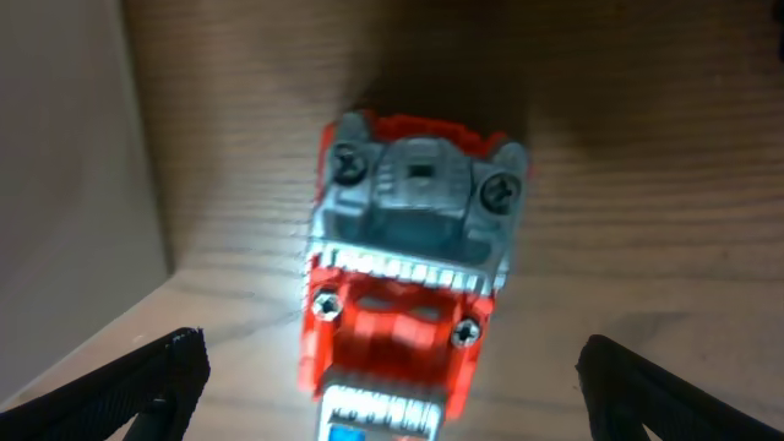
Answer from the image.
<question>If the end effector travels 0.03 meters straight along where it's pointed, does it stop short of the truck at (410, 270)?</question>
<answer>No</answer>
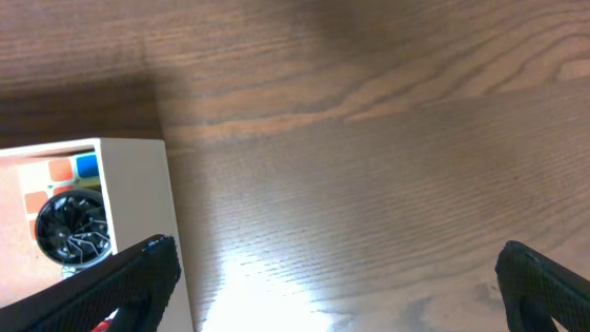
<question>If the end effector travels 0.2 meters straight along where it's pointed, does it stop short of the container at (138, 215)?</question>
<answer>No</answer>
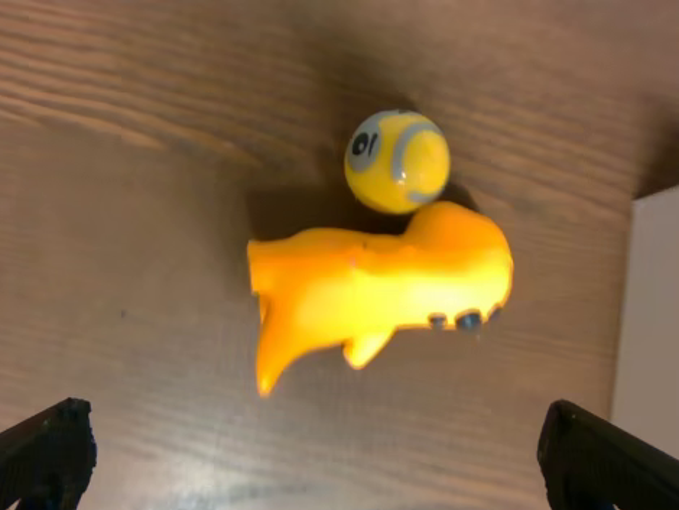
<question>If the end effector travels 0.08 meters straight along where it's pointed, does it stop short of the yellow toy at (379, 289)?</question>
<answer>Yes</answer>
